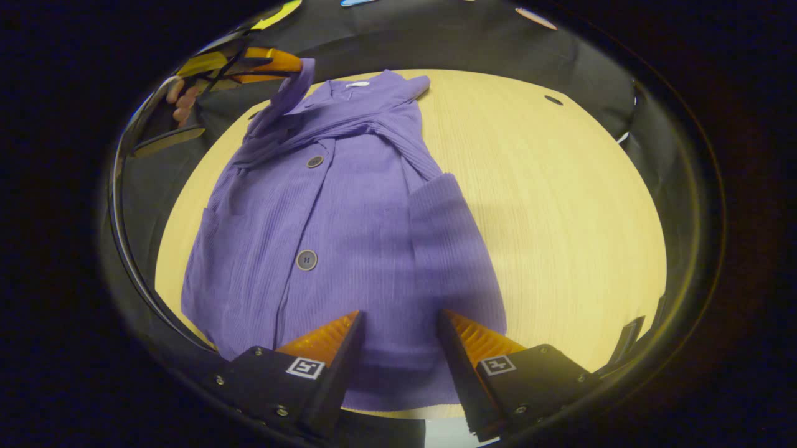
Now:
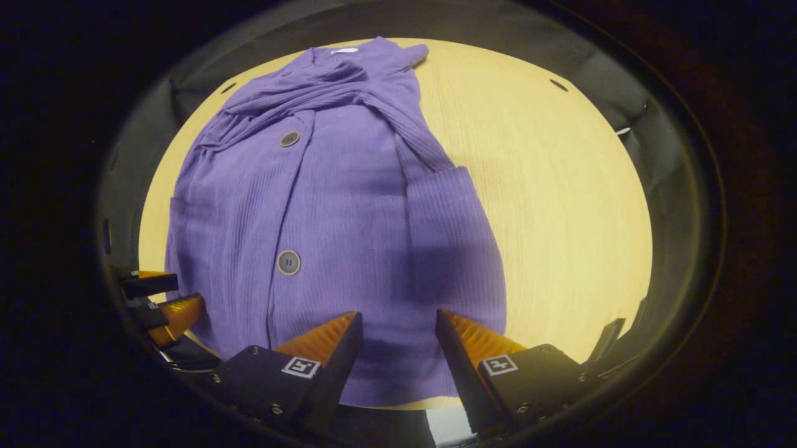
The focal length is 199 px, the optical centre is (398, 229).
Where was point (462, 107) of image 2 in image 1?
[460, 131]
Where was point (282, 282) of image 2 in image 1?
[299, 277]
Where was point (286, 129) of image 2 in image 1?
[311, 153]
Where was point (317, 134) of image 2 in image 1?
[337, 158]
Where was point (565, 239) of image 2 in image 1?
[564, 239]
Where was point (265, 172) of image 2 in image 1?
[293, 187]
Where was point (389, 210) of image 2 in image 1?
[395, 217]
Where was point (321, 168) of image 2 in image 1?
[340, 185]
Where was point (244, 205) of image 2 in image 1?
[273, 213]
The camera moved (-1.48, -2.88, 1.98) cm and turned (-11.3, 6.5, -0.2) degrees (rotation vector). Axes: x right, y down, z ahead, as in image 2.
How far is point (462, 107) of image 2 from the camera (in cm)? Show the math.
In image 1: (460, 131)
Lens distortion: too large to triangulate
Depth by eye ≈ 17.5 cm
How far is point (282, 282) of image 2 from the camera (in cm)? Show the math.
In image 1: (299, 277)
Lens distortion: too large to triangulate
Depth by eye ≈ 12.8 cm
